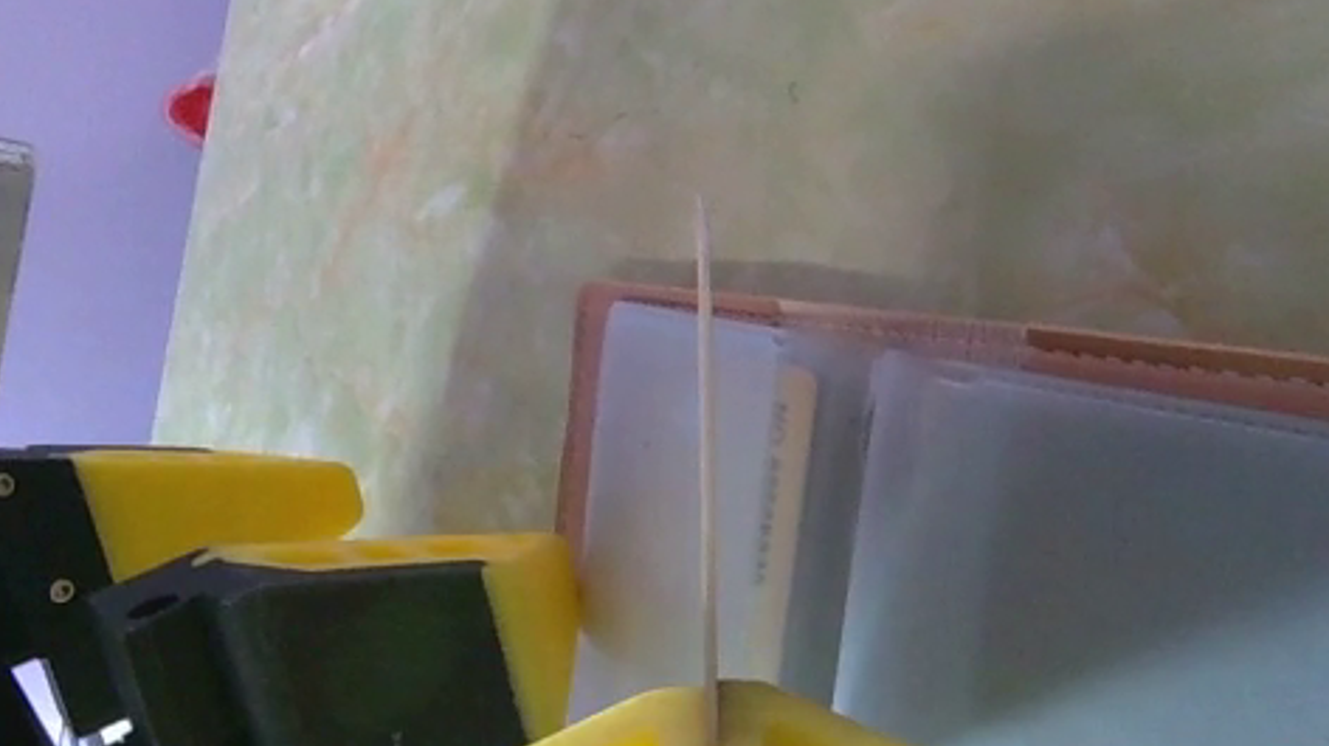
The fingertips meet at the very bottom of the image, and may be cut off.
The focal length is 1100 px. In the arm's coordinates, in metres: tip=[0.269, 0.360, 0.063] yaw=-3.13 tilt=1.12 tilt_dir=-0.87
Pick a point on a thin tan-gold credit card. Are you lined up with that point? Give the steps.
Thin tan-gold credit card: at (784, 513)
Spot straight below the gripper: (1037, 723)
Gap right in the picture: about -0.036 m
Gap up in the picture: about 0.027 m
Picture right, in the arm's axes = (cos(yaw), sin(yaw)) = (cos(-3.13), sin(-3.13)) = (-1.000, -0.012)
Picture up, in the arm's axes = (-sin(yaw), cos(yaw)) = (0.012, -1.000)
Move = gap right * picture right + gap up * picture up = -0.036 * (-1.000, -0.012) + 0.027 * (0.012, -1.000) = (0.036, -0.027) m
New position = tip + move = (0.269, 0.360) + (0.036, -0.027) = (0.305, 0.333) m
Distance to move = sqrt(0.036^2 + (-0.027)^2) = 0.045 m
Lined up (within 0.02 m)? 0.045 >= 0.02, so no
